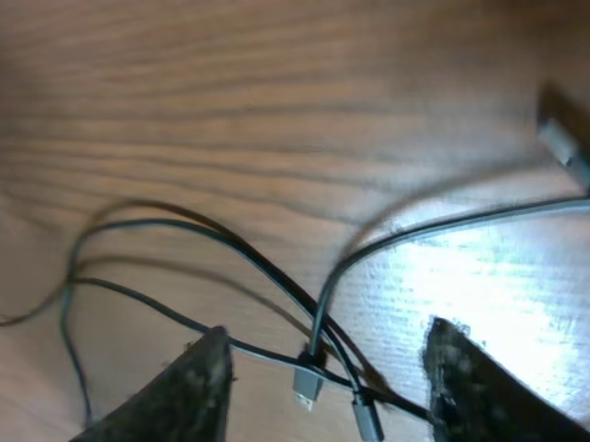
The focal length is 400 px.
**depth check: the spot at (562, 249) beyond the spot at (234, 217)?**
No.

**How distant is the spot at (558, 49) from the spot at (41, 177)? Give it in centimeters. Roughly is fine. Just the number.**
29

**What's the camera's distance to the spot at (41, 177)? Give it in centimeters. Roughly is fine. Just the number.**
27

